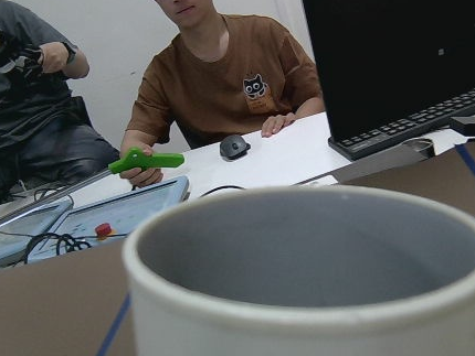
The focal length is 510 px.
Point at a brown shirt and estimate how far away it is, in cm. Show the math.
Pixel: (265, 75)
Opposite edges: (131, 119), (300, 47)
Size in pixels = sqrt((300 - 131)**2 + (119 - 47)**2) = 184 px
Physical size ~ 48.8 cm
Depth = focal length * physical size / size in pixels = 510 * 48.8 / 184 = 135.3 cm
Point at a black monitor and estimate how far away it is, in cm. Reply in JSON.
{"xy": [424, 12], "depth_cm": 71.2}
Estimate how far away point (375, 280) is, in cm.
15.3
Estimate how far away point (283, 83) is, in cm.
131.5
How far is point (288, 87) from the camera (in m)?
1.320
